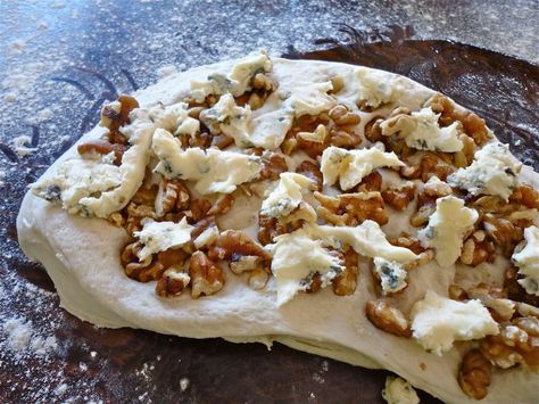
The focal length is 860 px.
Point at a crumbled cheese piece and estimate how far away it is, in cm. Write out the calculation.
Pixel: (100, 178)
Opposite edges: (49, 200), (149, 146)
Size in the image = √((149 - 49)² + (200 - 146)²) = 114 px
Real size ≈ 4.5 cm
Depth = focal length · real size / size in the image = 860 · 4.5 / 114 = 33.9 cm
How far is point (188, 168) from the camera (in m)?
0.339
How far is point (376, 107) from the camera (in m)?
0.371
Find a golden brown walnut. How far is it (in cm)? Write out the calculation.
Pixel: (351, 208)
Opposite edges: (317, 207), (384, 209)
Size in the image = √((384 - 317)² + (209 - 207)²) = 67 px
Real size ≈ 2.6 cm
Depth = focal length · real size / size in the image = 860 · 2.6 / 67 = 33.4 cm
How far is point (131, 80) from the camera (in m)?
0.442
